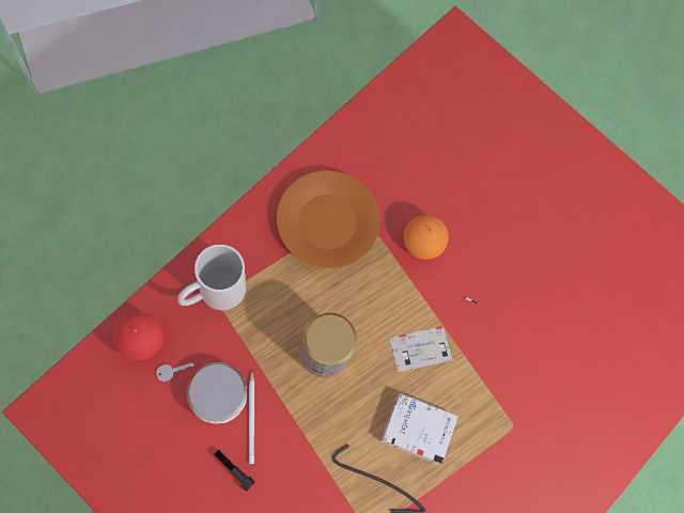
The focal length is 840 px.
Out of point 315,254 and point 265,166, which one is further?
point 265,166

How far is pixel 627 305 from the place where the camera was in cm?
133.5

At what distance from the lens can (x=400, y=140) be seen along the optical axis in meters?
1.383

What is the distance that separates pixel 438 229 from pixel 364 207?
0.126 meters

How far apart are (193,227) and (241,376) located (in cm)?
96.5

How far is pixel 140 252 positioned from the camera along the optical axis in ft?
6.835

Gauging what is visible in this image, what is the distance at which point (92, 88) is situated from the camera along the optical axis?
2.202 meters

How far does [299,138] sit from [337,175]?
0.906m

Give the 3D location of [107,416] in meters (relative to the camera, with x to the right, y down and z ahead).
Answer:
(-0.336, 0.229, 1.209)

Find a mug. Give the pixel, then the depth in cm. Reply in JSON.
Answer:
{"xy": [217, 275], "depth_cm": 128.1}

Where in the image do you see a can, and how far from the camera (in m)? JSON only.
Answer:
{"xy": [217, 392], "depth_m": 1.199}

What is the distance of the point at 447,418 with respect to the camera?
122.5cm

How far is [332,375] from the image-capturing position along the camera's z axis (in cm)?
124.8

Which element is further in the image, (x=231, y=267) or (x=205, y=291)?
(x=231, y=267)

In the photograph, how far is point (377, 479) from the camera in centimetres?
121.3

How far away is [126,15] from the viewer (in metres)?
2.265

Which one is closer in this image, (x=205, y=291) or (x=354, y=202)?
(x=205, y=291)

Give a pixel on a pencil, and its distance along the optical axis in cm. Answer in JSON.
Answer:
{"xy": [251, 419], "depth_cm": 122.0}

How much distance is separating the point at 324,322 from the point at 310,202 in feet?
0.793

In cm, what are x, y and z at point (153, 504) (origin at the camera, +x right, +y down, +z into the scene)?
(-26.4, 34.7, 117.9)
